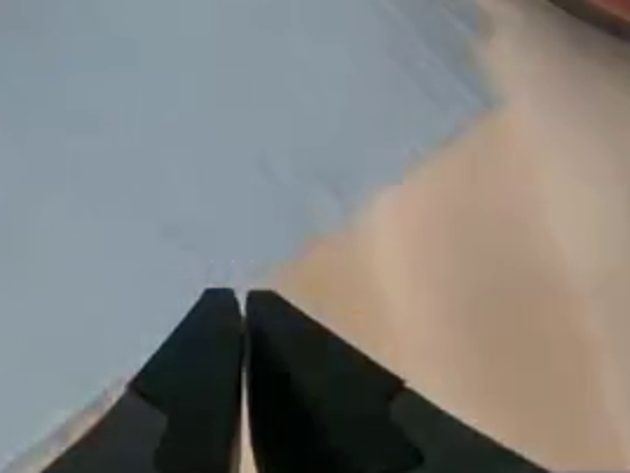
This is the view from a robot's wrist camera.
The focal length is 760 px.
Estimate how far the spot at (228, 113) lies from the spot at (158, 394) in the physical scene. Use cm. 21.0 cm
From where the camera stands, is the spot at (158, 394) or the spot at (228, 113) closer? the spot at (158, 394)
Could you estimate how far the spot at (127, 153) is from the camera in cm? 28.7 cm
Would you say the spot at (5, 83) is behind the spot at (235, 188), depth-wise, from the camera's view? yes
